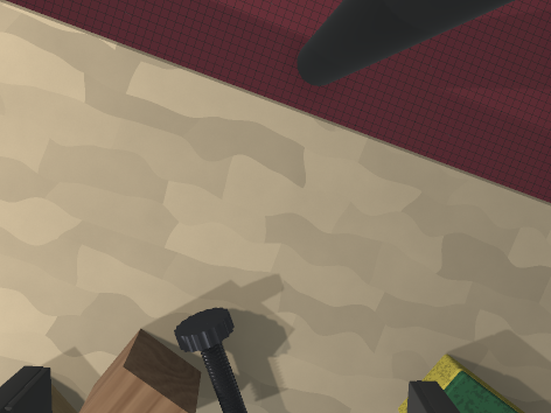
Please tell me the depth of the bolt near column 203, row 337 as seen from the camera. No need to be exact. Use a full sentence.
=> From the viewpoint of this photo, the bolt near column 203, row 337 is 30 cm away.
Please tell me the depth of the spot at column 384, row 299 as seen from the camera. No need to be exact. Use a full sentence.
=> From the viewpoint of this photo, the spot at column 384, row 299 is 34 cm away.
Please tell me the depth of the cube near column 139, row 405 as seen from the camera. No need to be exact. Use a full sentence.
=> From the viewpoint of this photo, the cube near column 139, row 405 is 28 cm away.
